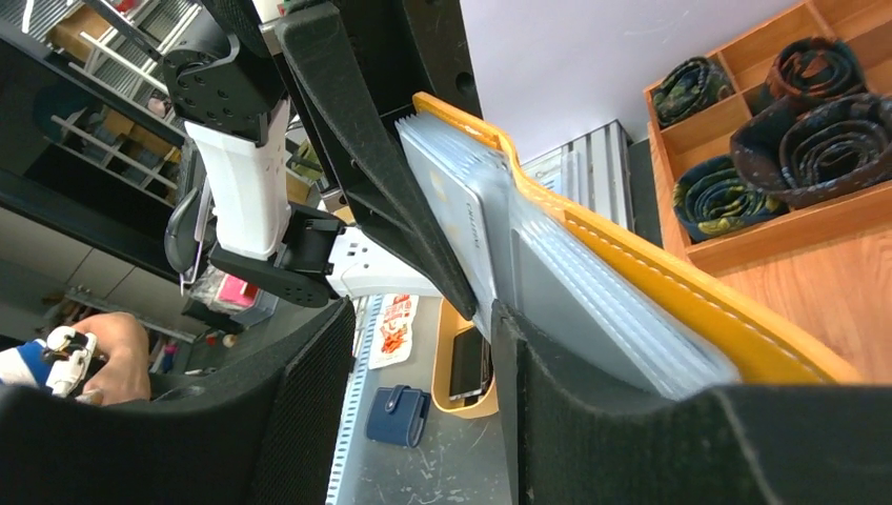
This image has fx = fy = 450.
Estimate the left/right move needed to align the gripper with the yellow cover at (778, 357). 6.1 cm right.
